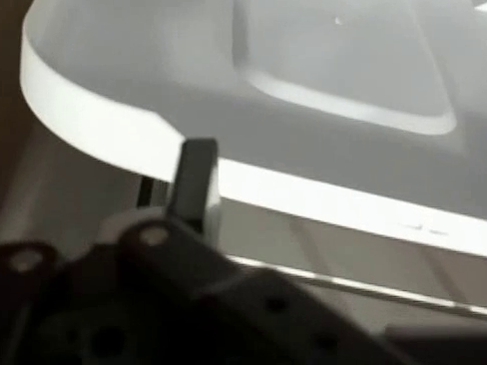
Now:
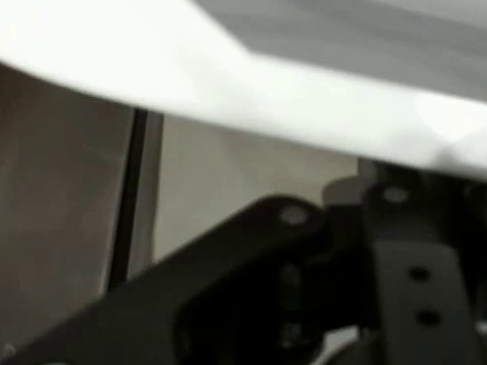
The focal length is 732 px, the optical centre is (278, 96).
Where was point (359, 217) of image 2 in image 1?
on the gripper
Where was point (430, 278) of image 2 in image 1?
on the gripper
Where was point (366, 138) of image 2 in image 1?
moved
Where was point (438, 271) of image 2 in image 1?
on the gripper
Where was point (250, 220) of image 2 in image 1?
on the gripper
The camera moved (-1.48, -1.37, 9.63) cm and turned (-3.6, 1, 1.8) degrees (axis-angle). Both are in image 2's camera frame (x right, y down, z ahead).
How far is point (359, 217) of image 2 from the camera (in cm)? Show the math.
In image 1: it moves with the camera, so can't triangulate
Depth ≈ 12.3 cm
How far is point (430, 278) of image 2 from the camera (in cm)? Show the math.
In image 1: it moves with the camera, so can't triangulate
Depth ≈ 9.7 cm
